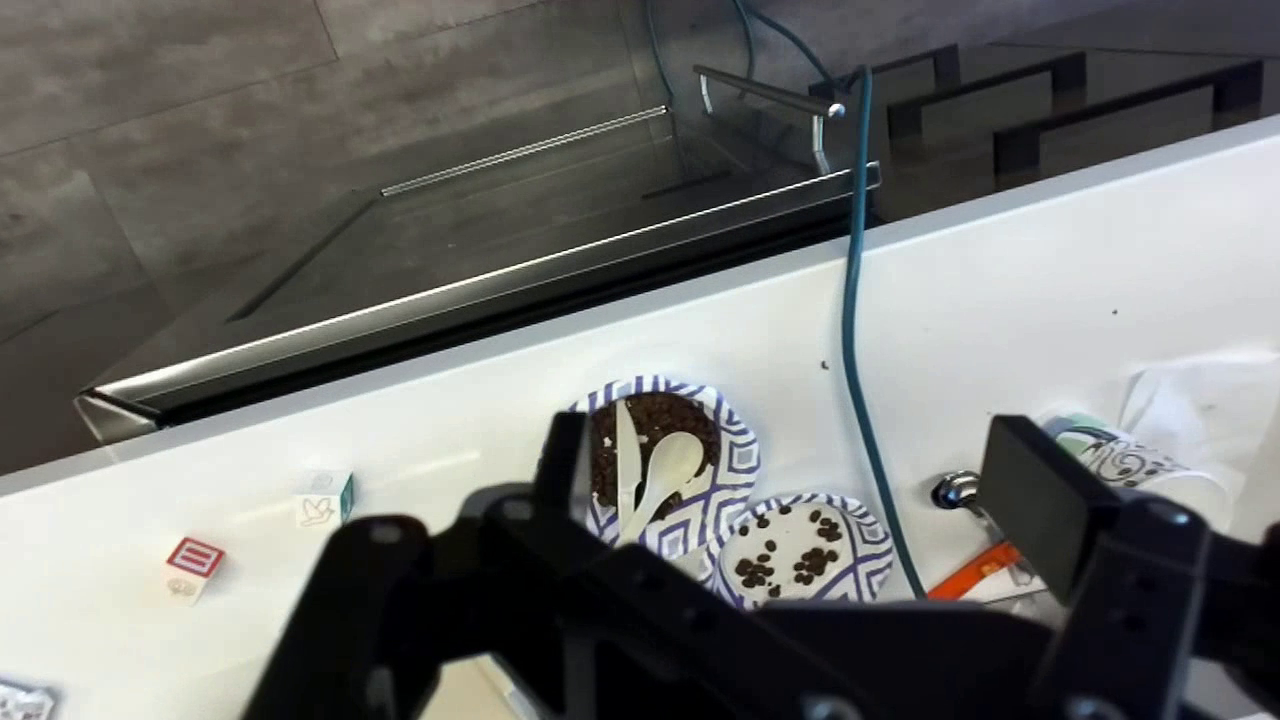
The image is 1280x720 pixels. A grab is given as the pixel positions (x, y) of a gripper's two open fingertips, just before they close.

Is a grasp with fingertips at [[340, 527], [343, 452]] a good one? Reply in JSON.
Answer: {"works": true}

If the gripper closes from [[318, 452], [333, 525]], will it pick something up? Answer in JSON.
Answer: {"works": true}

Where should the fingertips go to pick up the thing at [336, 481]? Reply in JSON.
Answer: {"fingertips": [[291, 490], [367, 490]]}

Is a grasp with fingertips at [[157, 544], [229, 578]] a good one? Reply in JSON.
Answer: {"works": true}

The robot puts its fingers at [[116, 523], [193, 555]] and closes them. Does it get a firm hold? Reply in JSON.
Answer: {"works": false, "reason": "finger_hits_object"}

